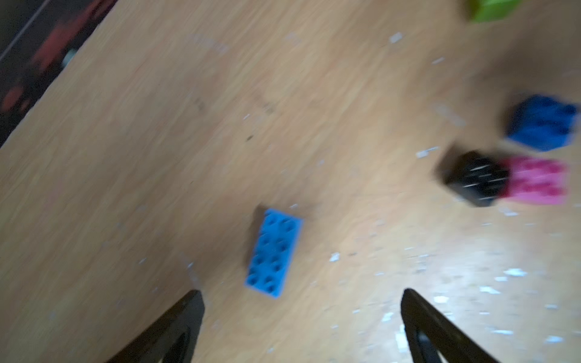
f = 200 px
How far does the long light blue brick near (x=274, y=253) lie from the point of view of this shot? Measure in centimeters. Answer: 16.7 centimeters.
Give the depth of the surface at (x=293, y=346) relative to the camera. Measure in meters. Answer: 0.175 meters.
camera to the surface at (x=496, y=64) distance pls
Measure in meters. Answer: It's about 0.183 meters away.
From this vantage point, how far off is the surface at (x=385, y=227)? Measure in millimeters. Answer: Somewhere near 178 millimeters.
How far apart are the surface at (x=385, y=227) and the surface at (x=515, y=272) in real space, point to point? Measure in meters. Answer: I get 0.104 meters.
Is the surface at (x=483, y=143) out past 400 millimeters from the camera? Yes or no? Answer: No
